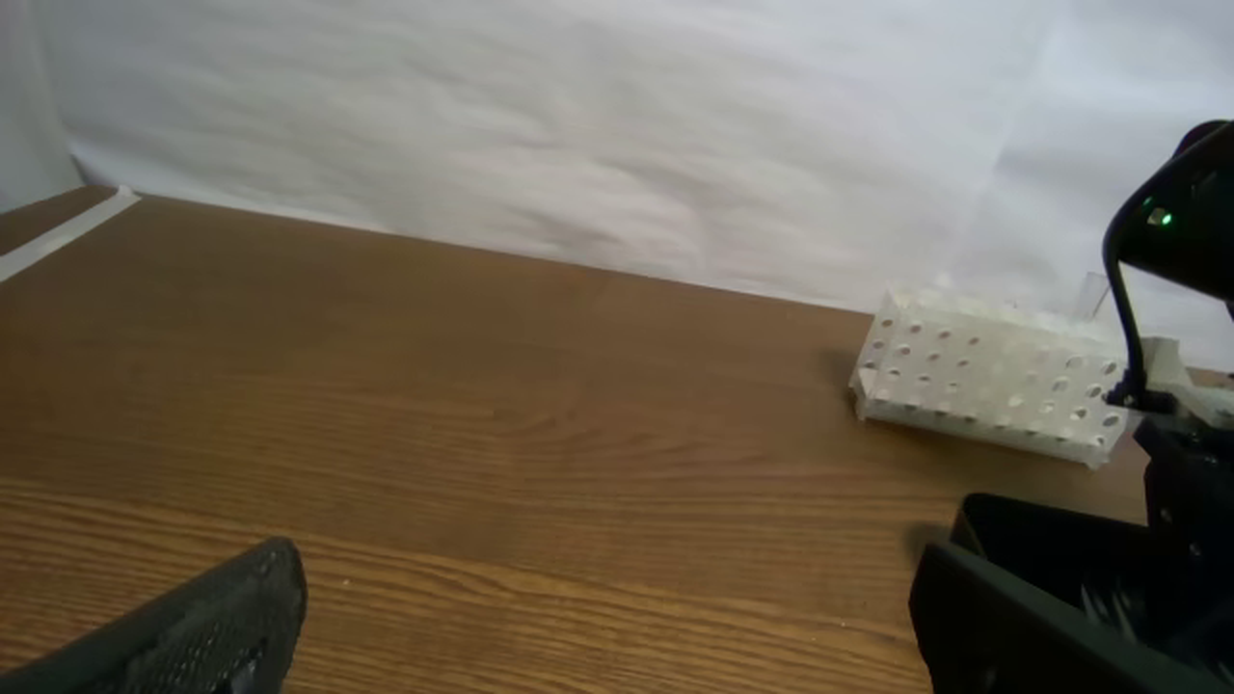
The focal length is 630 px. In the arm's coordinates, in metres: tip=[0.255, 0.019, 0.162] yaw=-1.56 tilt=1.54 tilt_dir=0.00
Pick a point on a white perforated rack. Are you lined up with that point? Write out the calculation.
White perforated rack: at (974, 369)
Going straight down, the gripper lands: below the picture
Offset right in the picture ≈ 0.268 m
Offset up in the picture ≈ 0.337 m
Picture right, in the arm's axes = (cos(yaw), sin(yaw)) = (cos(-1.56), sin(-1.56)) = (0.011, -1.000)
Picture up, in the arm's axes = (-sin(yaw), cos(yaw)) = (1.000, 0.011)
Move = offset right · picture right + offset up · picture up = 0.268 · (0.011, -1.000) + 0.337 · (1.000, 0.011) = (0.340, -0.264) m
Target = tip + move = (0.255, 0.019) + (0.340, -0.264) = (0.595, -0.245) m
Distance to move = √(0.340² + (-0.264)²) = 0.430 m
Lined up (within 0.02 m)? 0.430 ≥ 0.02, so no
